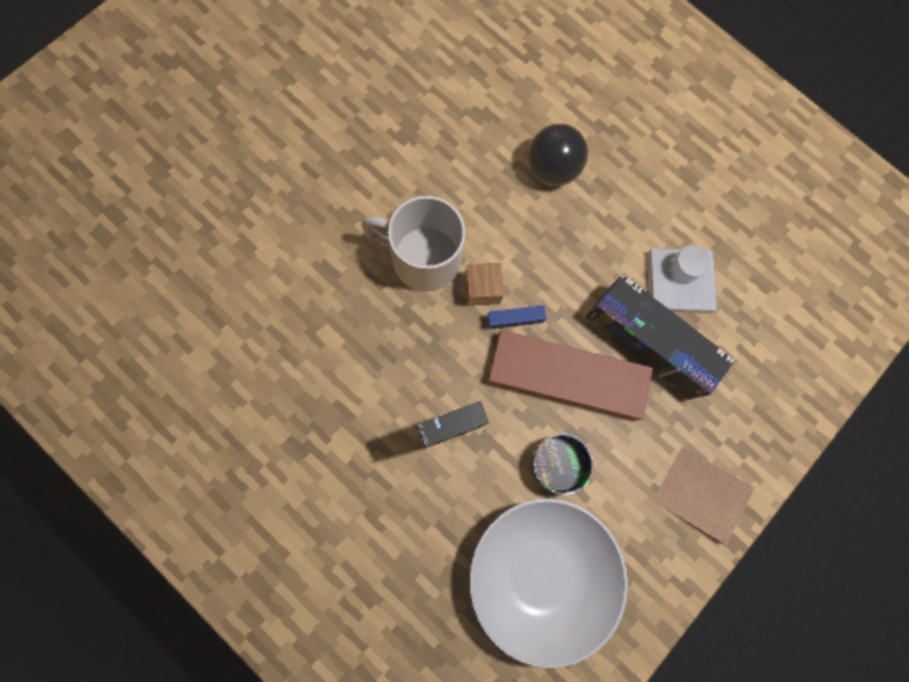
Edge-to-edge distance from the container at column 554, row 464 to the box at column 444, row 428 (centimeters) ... 7
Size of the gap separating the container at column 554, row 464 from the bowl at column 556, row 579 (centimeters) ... 1
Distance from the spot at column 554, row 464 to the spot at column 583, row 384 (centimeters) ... 10
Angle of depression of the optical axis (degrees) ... 78
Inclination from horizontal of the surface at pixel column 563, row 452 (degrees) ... 1
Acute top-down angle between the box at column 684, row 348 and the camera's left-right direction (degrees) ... 39
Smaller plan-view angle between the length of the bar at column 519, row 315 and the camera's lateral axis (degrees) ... 7
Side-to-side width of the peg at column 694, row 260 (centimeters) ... 4
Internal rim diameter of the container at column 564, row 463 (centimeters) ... 6
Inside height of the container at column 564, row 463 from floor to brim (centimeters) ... 3
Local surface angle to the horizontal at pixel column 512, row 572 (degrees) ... 3
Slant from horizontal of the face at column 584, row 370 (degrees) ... 0
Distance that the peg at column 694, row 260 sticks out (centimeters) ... 3
